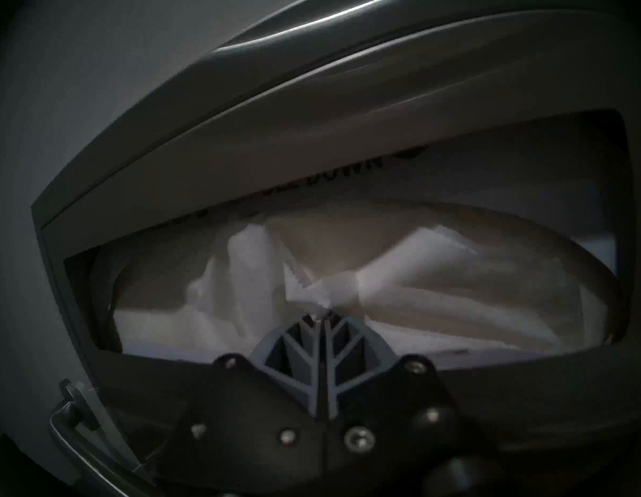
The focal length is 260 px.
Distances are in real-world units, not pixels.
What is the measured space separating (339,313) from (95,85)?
193 mm

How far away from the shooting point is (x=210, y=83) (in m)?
0.091

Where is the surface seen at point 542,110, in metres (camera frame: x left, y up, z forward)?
(-0.062, 0.038, 0.059)

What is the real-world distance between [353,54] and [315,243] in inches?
2.94

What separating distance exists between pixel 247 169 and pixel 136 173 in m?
0.066

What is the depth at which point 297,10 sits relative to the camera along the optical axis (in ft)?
0.244

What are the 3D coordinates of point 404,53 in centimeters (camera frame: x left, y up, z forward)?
(-2.5, 5.7, 6.8)

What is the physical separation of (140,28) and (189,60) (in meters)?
0.049

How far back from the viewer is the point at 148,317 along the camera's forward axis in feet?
0.532

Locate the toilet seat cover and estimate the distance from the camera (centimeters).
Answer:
[355, 285], 11.4 centimeters

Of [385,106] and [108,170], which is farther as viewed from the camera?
[108,170]

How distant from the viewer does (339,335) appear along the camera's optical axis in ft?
0.335

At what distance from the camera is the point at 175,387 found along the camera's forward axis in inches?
5.91

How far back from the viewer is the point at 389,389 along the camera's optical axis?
6.5 centimetres

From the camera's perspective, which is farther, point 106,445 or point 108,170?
point 106,445

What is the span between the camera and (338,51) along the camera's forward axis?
74 mm

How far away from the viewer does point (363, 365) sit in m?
0.092
